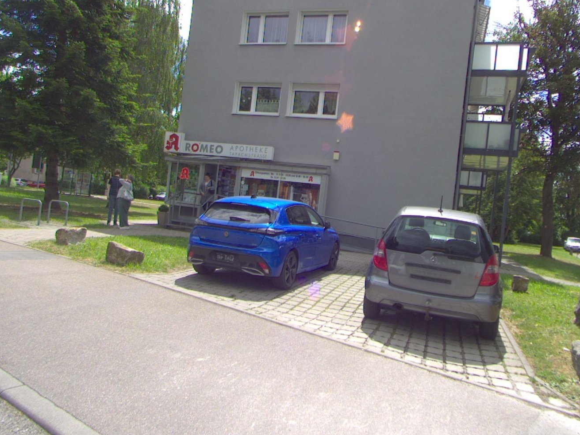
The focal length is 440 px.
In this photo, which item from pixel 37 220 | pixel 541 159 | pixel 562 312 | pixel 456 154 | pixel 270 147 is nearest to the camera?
pixel 562 312

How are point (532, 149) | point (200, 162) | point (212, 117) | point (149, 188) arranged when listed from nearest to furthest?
point (200, 162)
point (212, 117)
point (532, 149)
point (149, 188)

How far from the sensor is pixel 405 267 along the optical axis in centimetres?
549

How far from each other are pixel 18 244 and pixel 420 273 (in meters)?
7.78

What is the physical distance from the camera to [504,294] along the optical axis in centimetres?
508

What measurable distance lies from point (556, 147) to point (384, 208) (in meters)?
13.2

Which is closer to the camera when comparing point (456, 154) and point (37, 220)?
point (37, 220)

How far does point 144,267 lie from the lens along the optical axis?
7903 millimetres

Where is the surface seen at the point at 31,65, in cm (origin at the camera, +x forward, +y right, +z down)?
(1573, -902, -512)

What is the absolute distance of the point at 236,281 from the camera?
7.57 meters

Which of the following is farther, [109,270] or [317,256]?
[317,256]

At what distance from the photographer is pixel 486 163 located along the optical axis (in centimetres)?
1676

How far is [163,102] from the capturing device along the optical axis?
27.4 metres

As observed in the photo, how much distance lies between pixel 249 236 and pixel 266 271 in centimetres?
60

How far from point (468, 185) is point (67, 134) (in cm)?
2169

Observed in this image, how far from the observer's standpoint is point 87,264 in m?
7.64

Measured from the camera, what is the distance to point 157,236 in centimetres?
1260

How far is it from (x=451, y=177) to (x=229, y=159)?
8086 mm

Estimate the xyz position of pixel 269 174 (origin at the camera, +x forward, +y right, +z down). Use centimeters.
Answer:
(1695, -79, -162)

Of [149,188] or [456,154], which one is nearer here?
[456,154]

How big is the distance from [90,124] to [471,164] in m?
15.0

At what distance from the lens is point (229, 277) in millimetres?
7728

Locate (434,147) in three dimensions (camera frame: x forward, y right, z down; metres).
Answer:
(15.22, 5.12, -2.40)
